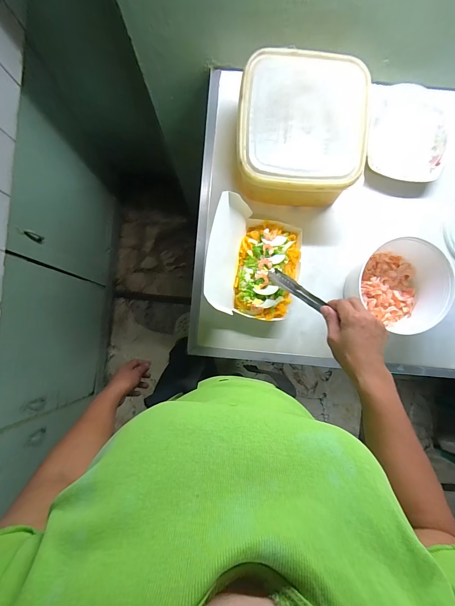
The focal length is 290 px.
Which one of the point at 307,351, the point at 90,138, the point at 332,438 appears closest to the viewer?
the point at 332,438

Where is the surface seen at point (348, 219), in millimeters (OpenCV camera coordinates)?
(241, -158, 593)

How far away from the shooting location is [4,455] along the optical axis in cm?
72.5

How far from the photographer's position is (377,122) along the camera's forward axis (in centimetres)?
59.5

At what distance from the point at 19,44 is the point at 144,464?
0.84 m

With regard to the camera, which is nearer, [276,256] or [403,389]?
[276,256]

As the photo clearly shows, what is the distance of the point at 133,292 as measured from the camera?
1.30 metres

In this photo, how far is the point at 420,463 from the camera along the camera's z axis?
31.7 cm

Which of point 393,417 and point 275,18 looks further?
point 275,18

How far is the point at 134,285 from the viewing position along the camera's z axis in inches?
51.28

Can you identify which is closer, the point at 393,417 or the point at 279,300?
the point at 393,417

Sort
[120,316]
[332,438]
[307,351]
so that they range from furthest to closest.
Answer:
[120,316], [307,351], [332,438]

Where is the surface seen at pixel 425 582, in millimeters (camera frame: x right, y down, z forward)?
(119, 169, 149)

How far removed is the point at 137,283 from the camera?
1.31 m

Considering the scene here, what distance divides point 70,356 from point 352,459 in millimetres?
1007

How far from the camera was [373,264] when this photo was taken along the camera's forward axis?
1.824ft

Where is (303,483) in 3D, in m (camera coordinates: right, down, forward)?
(0.056, 0.134, 0.196)

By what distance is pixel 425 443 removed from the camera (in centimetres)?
115.7

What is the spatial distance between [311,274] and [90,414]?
0.48 metres

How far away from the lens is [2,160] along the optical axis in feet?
2.01

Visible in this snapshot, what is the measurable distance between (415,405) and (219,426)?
127.2 cm

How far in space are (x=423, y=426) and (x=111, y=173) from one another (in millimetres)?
1644

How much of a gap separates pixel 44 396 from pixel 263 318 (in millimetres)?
753
